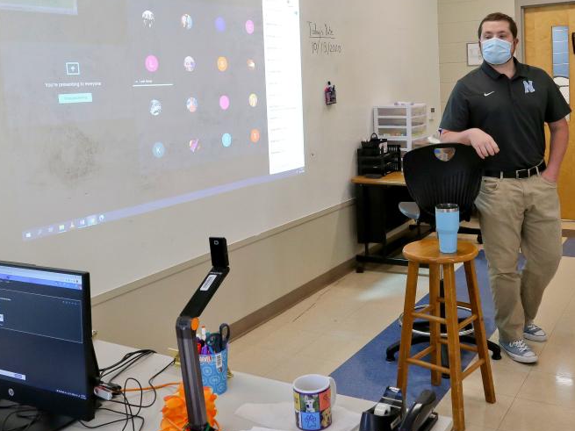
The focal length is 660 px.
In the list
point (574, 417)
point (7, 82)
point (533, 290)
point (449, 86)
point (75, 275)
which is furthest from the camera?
point (449, 86)

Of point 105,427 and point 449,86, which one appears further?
point 449,86

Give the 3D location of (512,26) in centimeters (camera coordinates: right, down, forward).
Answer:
(111, -94, 332)

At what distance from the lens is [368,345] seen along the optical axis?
387 cm

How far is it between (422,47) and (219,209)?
3.61 meters

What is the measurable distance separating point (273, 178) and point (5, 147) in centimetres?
197

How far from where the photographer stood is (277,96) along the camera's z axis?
4200 mm

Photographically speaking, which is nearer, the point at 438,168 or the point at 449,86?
the point at 438,168

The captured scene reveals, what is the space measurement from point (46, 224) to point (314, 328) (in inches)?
78.0

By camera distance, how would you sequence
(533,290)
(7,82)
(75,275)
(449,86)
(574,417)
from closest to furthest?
(75,275), (7,82), (574,417), (533,290), (449,86)

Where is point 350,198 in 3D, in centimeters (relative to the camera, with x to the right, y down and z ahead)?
(50, -13, 527)

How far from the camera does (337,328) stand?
416cm

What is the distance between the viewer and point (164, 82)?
3274mm

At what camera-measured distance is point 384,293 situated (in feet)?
15.8

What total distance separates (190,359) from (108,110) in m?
1.80

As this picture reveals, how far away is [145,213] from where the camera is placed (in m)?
3.22

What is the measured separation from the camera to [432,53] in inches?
265

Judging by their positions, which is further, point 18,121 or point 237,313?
point 237,313

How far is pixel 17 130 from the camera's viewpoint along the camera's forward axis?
102 inches

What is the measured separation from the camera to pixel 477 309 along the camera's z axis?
302 centimetres

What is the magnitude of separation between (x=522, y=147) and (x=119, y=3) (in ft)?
6.74

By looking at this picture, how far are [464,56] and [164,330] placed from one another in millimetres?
4724

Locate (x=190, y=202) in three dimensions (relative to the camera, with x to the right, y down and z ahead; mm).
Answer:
(-520, -70, 3500)
